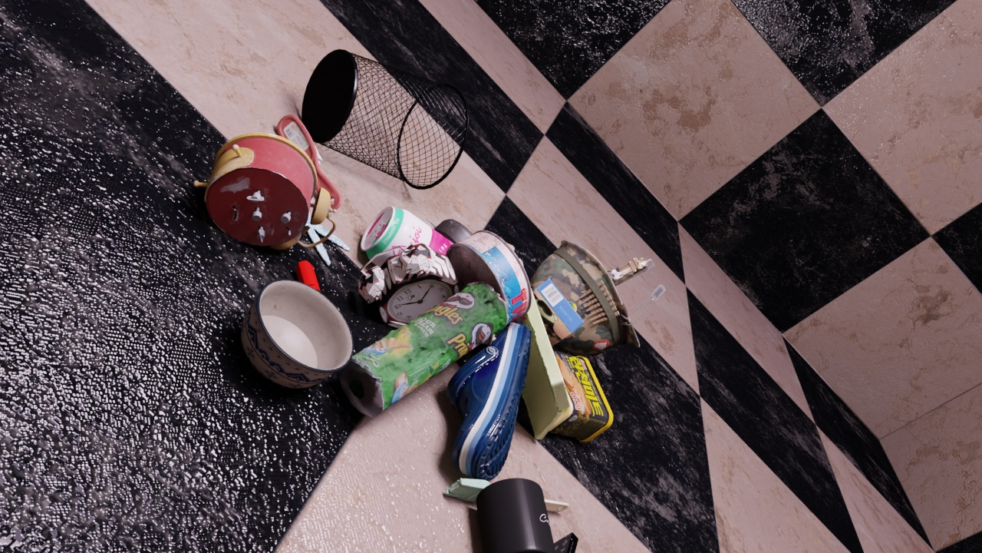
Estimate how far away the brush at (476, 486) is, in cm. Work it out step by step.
Opposite edges: (446, 488), (568, 504)
Physical size across the view ≈ 15.1 cm
Size in pixels = √((568 - 446)² + (504 - 488)²) = 123 px
Focal length ≈ 700 px
Distance from the camera = focal length × physical size / size in pixels = 700 × 15.1 / 123 = 85.9 cm
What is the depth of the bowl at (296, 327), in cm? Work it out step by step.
Opposite edges: (240, 334), (351, 334)
Physical size across the view ≈ 11.5 cm
Size in pixels = 351 - 240 = 111 px
Distance from the camera = focal length × physical size / size in pixels = 700 × 11.5 / 111 = 72.5 cm
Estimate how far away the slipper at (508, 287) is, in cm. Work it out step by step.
Opposite edges: (494, 246), (523, 314)
Physical size across the view ≈ 11.9 cm
Size in pixels = √((523 - 494)² + (314 - 246)²) = 74 px
Distance from the camera = focal length × physical size / size in pixels = 700 × 11.9 / 74 = 112.6 cm
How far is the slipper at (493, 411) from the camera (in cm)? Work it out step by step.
Opposite edges: (509, 323), (475, 478)
Physical size across the view ≈ 20.4 cm
Size in pixels = √((509 - 475)² + (478 - 323)²) = 159 px
Distance from the camera = focal length × physical size / size in pixels = 700 × 20.4 / 159 = 89.8 cm
